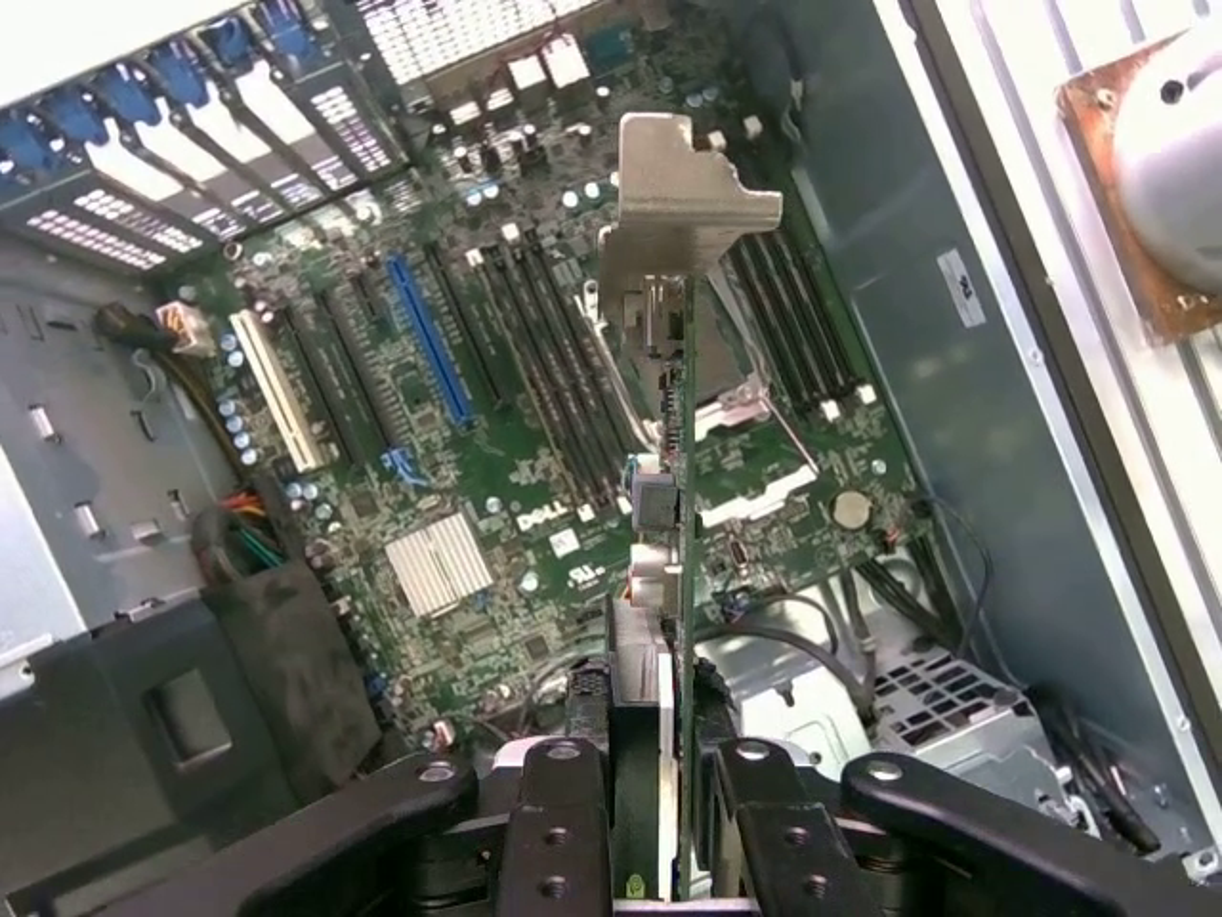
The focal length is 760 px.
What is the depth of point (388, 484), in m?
0.391
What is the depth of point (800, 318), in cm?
39.3
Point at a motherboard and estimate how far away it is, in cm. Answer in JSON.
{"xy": [430, 386], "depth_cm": 39.1}
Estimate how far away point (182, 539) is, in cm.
32.1
